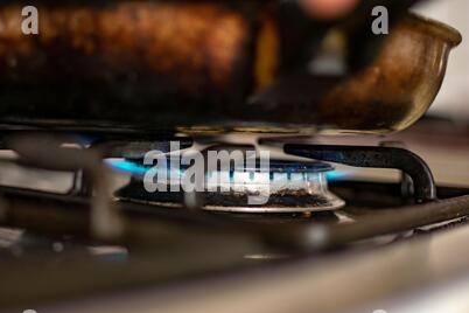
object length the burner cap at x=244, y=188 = 75 mm
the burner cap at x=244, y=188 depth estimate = 326 mm
